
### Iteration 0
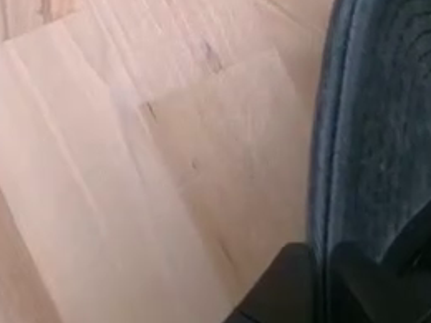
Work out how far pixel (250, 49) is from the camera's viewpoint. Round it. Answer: Estimated at 18cm.

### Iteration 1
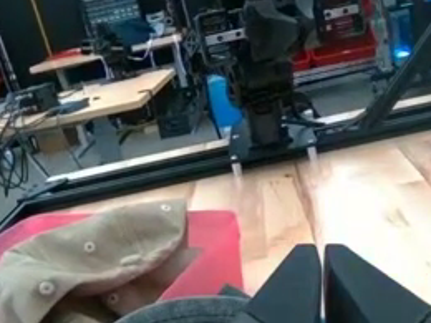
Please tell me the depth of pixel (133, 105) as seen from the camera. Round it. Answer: About 199cm from the camera.
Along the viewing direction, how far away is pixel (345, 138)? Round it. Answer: About 76cm.
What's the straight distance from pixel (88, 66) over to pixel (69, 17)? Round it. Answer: About 85cm, straight-line.
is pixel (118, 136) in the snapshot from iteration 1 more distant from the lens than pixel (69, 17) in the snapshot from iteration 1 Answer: No.
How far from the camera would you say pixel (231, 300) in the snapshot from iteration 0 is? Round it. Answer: 17cm.
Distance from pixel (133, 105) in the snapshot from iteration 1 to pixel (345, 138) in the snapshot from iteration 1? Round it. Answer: About 133cm apart.
